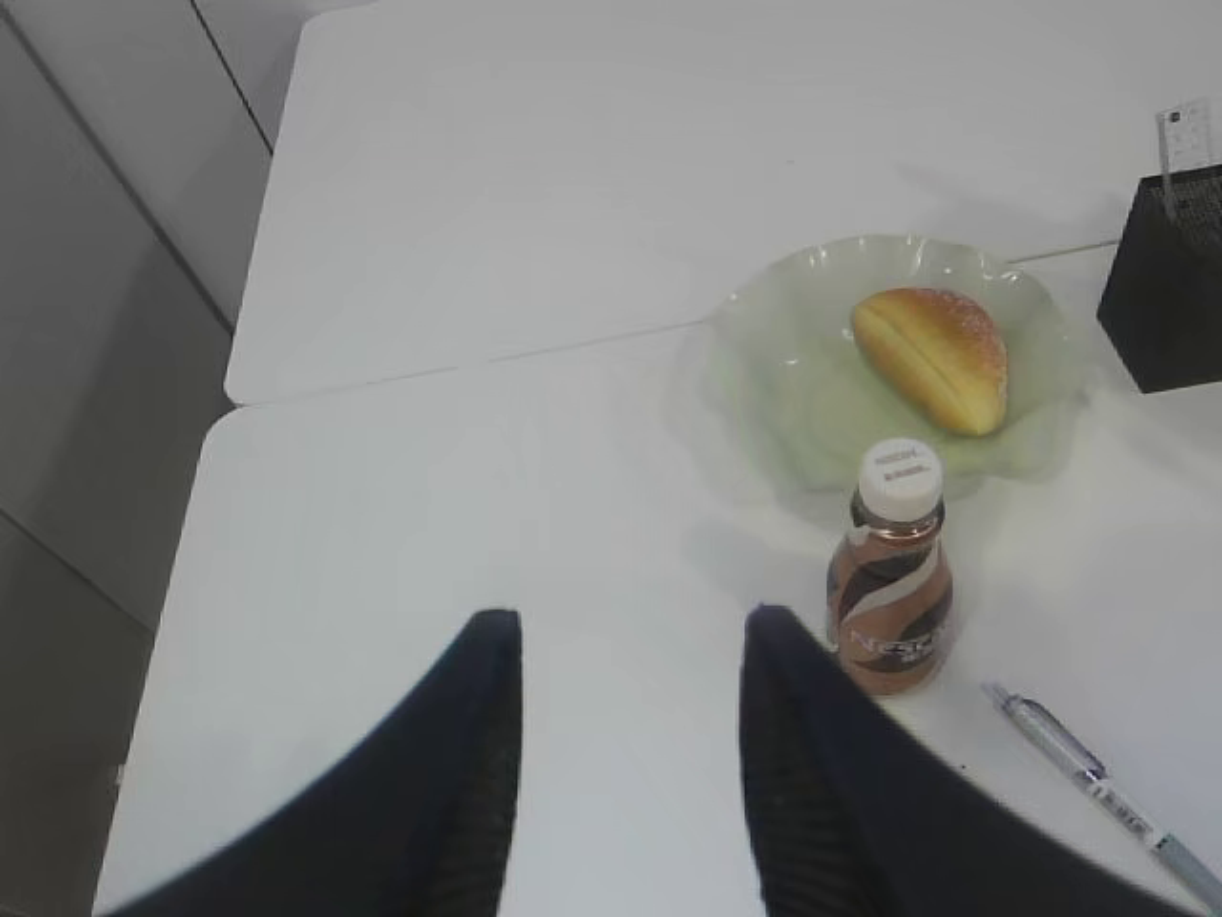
Input: To put the bread where the pen holder @ (1159, 306) is, should it go right or left in the photo?
Output: right
Input: From what you can see, is the coffee bottle narrow enough to fit between fingers opened to 7 cm? Return a boolean.
Output: True
Input: Which is true of the plate @ (795, 390) compared with the coffee bottle: it is farther from the camera, or it is closer to the camera?
Output: farther
Input: Using the wrist camera's axes, express the position of the plate @ (795, 390) relative to the pen holder @ (1159, 306) as left/right, up/down and forward/back distances. Report lengths in cm. Use signs: + is right and up and forward.
Output: -19.1, -4.4, +7.4
